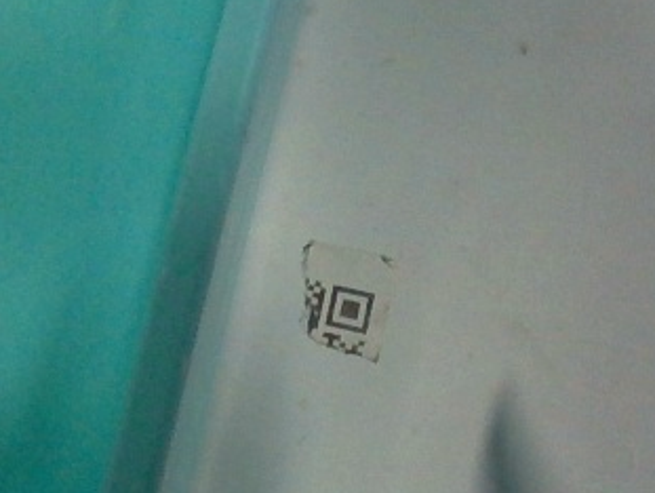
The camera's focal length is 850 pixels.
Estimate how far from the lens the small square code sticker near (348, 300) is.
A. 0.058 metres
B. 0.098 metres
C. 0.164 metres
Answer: C
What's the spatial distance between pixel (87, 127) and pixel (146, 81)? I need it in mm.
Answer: 15 millimetres
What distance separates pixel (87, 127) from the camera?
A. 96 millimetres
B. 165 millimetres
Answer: B
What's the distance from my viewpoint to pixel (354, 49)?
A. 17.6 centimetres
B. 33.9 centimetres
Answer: A
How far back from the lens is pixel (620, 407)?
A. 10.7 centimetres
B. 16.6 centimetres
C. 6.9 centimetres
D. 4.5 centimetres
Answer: B
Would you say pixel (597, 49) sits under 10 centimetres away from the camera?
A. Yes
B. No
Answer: B
